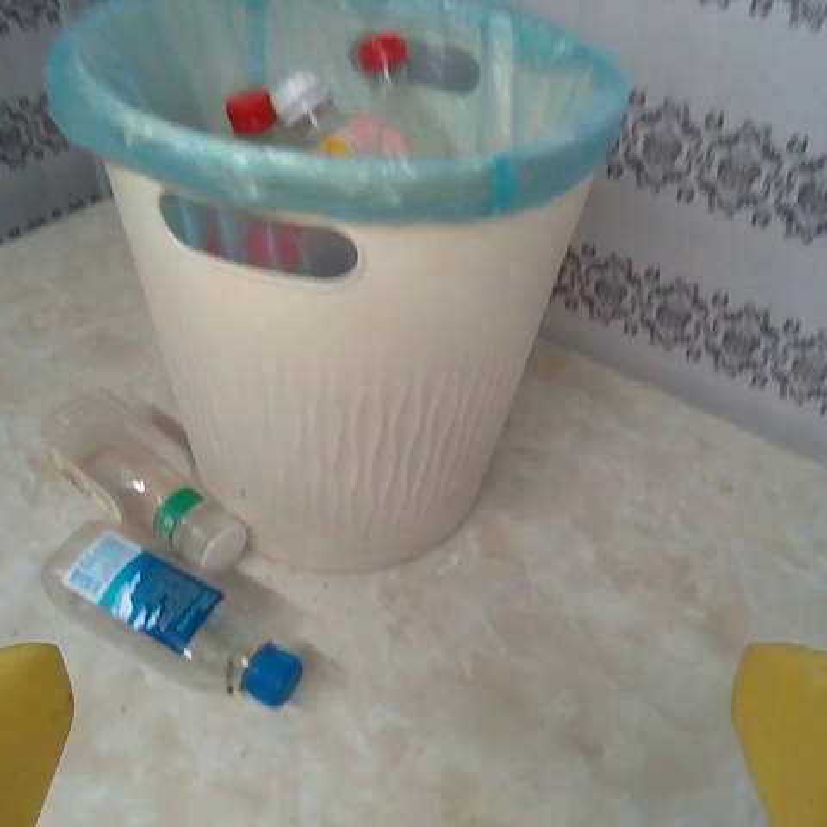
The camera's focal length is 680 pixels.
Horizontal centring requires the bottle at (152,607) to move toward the right.
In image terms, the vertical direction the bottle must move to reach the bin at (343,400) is up.
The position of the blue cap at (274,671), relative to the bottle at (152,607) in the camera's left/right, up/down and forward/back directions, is 0.069 m right, 0.034 m down and 0.004 m back.
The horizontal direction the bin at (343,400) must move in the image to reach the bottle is left.
